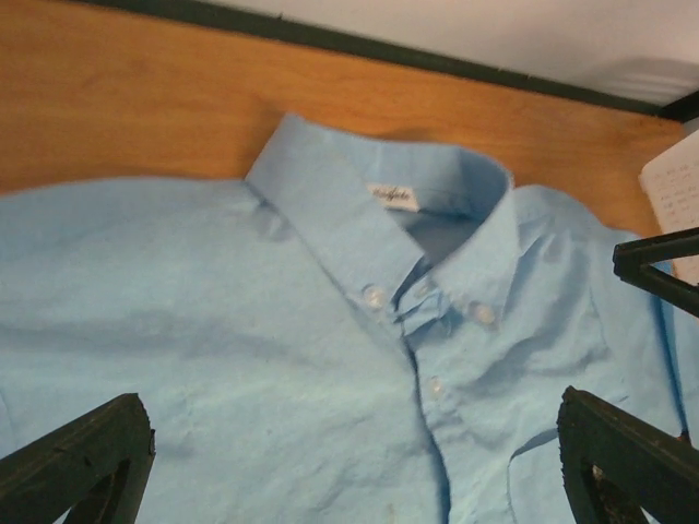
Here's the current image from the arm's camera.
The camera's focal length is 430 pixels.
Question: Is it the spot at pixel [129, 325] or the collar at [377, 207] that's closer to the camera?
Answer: spot at pixel [129, 325]

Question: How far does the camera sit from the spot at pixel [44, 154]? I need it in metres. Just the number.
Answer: 0.172

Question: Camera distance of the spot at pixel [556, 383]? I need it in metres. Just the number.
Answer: 0.307

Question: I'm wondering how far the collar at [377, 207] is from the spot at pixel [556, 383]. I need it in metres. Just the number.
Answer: 0.196

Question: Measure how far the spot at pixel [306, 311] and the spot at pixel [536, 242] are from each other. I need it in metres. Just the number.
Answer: 0.207

